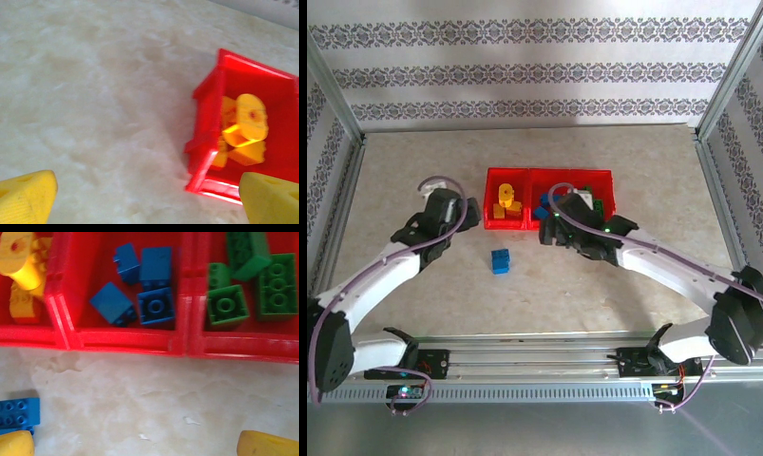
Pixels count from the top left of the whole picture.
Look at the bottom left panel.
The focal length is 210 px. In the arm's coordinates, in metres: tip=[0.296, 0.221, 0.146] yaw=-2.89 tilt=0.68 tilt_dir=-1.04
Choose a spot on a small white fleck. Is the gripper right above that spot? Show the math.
Small white fleck: at (191, 420)
Going straight down, the gripper lands at: (163, 420)
Gap right in the image ≈ 0.029 m
Gap up in the image ≈ 0.000 m
Image right, in the arm's axes = (cos(yaw), sin(yaw)) = (cos(-2.89), sin(-2.89)) = (-0.969, -0.249)
Image up, in the arm's axes = (-sin(yaw), cos(yaw)) = (0.249, -0.969)
Move = gap right * image right + gap up * image up = 0.029 * (-0.969, -0.249) + 0.000 * (0.249, -0.969) = (-0.028, -0.007) m
Goal = tip + move = (0.296, 0.221) + (-0.028, -0.007) = (0.268, 0.214) m
Length of the move = sqrt((-0.028)^2 + (-0.007)^2) = 0.029 m
Lined up (within 0.02 m)? 0.029 >= 0.02, so no
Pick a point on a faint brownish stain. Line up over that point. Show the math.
Faint brownish stain: at (62, 362)
Going straight down, the gripper lands at: (163, 420)
Gap right in the image ≈ -0.122 m
Gap up in the image ≈ 0.069 m
Image right, in the arm's axes = (cos(yaw), sin(yaw)) = (cos(-2.89), sin(-2.89)) = (-0.969, -0.249)
Image up, in the arm's axes = (-sin(yaw), cos(yaw)) = (0.249, -0.969)
Move = gap right * image right + gap up * image up = -0.122 * (-0.969, -0.249) + 0.069 * (0.249, -0.969) = (0.135, -0.036) m
Goal = tip + move = (0.296, 0.221) + (0.135, -0.036) = (0.431, 0.185) m
Length of the move = sqrt(0.135^2 + (-0.036)^2) = 0.140 m
Lined up before the move (within 0.02 m)? 0.140 >= 0.02, so no
